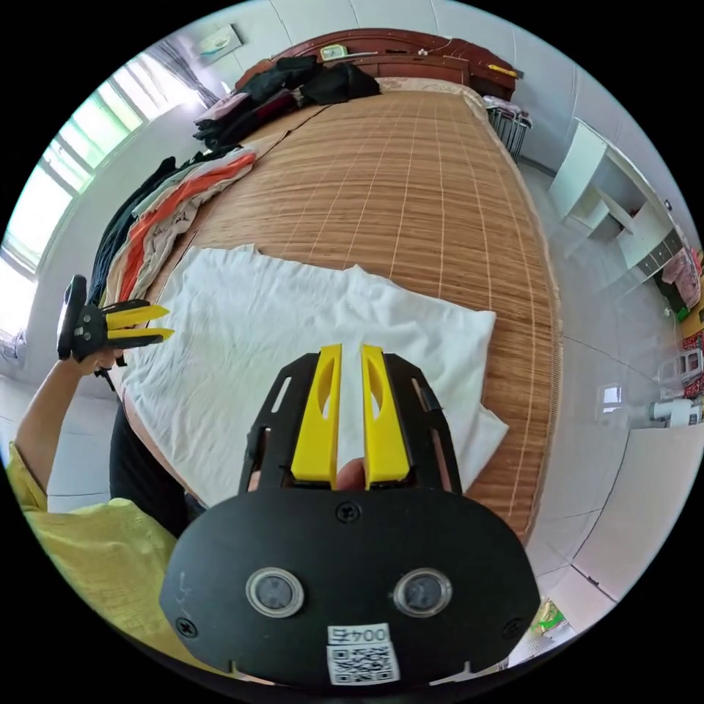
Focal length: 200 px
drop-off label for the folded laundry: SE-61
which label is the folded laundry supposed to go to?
it should go to SE-61.
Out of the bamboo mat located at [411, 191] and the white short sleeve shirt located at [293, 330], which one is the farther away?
bamboo mat
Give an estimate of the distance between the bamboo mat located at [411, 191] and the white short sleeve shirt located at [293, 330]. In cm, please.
37.1
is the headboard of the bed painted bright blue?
no, the headboard is a reddish-brown wood color.
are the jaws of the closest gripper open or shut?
they're open, with a gap between the two fingers.
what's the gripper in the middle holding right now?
nothing that i can see
